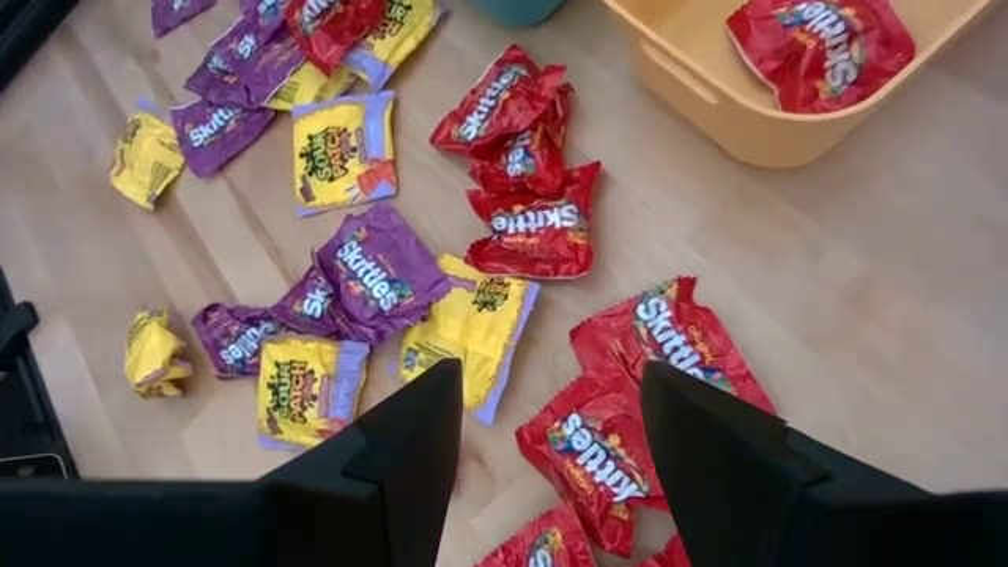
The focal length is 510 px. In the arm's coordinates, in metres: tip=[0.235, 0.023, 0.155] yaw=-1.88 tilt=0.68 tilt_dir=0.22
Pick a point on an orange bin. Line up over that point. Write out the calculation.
Orange bin: pixel (690, 68)
Where the gripper would land: (646, 388)
Error right in the image ~ 0.034 m
Error up in the image ~ 0.125 m
Image right, in the arm's axes = (cos(yaw), sin(yaw)) = (cos(-1.88), sin(-1.88)) = (-0.304, -0.953)
Image up, in the arm's axes = (-sin(yaw), cos(yaw)) = (0.953, -0.304)
Move = error right * image right + error up * image up = 0.034 * (-0.304, -0.953) + 0.125 * (0.953, -0.304) = (0.109, -0.070) m
Goal = tip + move = (0.235, 0.023) + (0.109, -0.070) = (0.344, -0.047) m
Distance to move = sqrt(0.109**2 + (-0.070)**2) = 0.130 m
Lined up already (within 0.02 m)? 0.130 >= 0.02, so no
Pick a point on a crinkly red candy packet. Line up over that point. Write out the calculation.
Crinkly red candy packet: pixel (583, 443)
Where the gripper would land: (646, 388)
Error right in the image ~ -0.029 m
Error up in the image ~ -0.027 m
Image right, in the arm's axes = (cos(yaw), sin(yaw)) = (cos(-1.88), sin(-1.88)) = (-0.304, -0.953)
Image up, in the arm's axes = (-sin(yaw), cos(yaw)) = (0.953, -0.304)
Move = error right * image right + error up * image up = -0.029 * (-0.304, -0.953) + (-0.027) * (0.953, -0.304) = (-0.017, 0.036) m
Goal = tip + move = (0.235, 0.023) + (-0.017, 0.036) = (0.218, 0.059) m
Distance to move = sqrt((-0.017)**2 + 0.036**2) = 0.040 m
Lined up already (within 0.02 m)? 0.040 >= 0.02, so no
